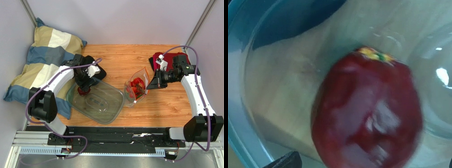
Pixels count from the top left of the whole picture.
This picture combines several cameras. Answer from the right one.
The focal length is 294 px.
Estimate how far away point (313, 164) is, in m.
0.266
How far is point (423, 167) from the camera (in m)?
0.267
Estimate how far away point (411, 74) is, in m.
0.222
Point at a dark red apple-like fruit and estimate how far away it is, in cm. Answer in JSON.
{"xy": [366, 117], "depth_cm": 19.1}
